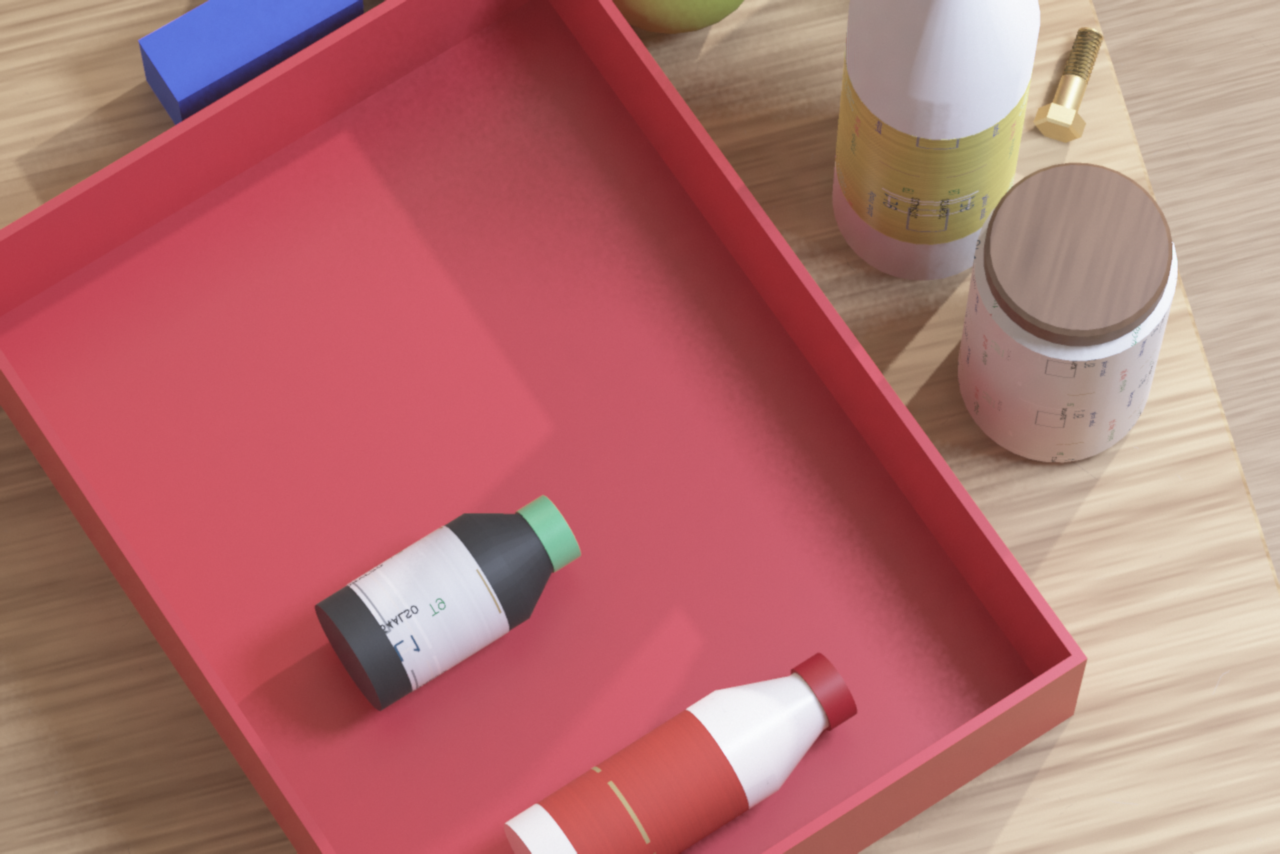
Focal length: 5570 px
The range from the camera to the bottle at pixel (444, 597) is 2.27 m.
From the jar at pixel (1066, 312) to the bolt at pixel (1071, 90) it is 0.20 m.
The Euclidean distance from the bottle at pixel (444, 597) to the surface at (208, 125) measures 0.23 m.
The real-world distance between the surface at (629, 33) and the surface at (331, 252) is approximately 0.16 m.
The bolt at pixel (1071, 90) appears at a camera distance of 2.39 m.
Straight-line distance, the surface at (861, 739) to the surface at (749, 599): 0.08 m.
